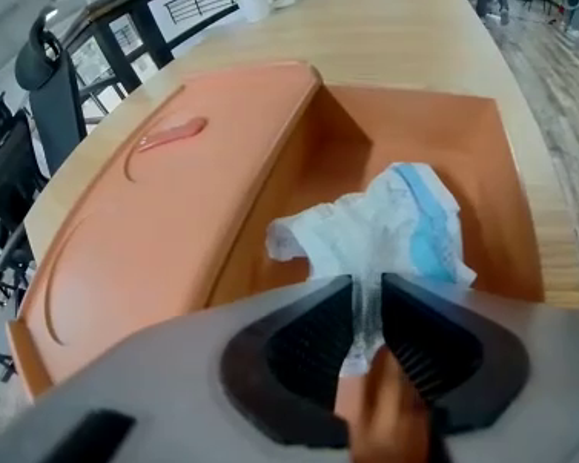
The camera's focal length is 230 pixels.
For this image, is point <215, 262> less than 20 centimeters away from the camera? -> Yes.
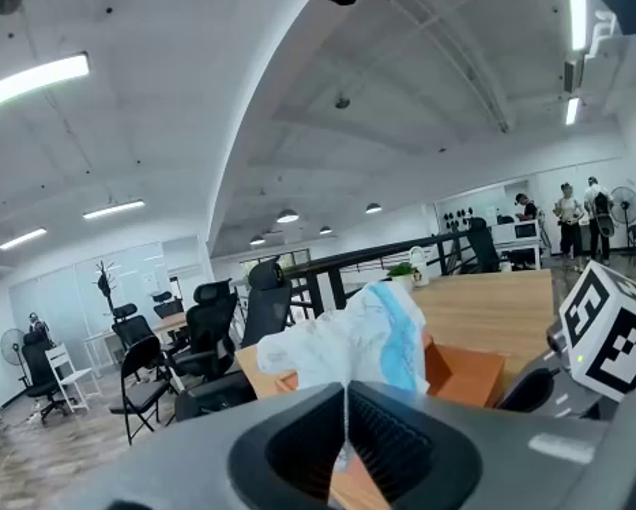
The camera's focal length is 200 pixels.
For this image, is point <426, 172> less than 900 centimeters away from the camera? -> Yes.
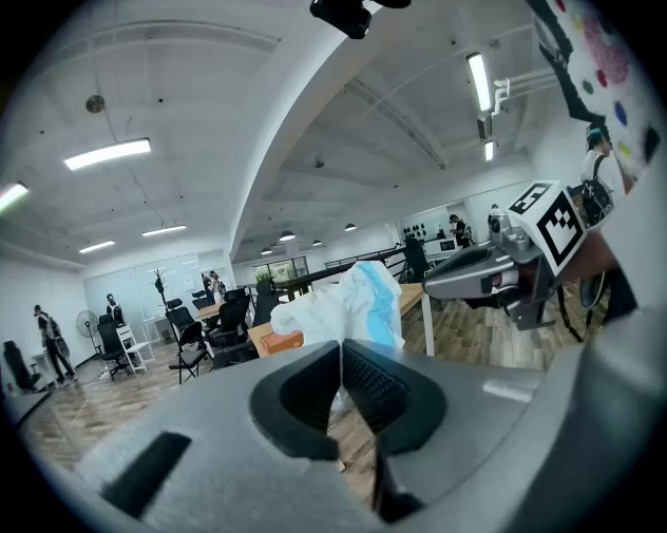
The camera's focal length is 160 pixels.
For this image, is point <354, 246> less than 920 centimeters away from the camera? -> Yes.
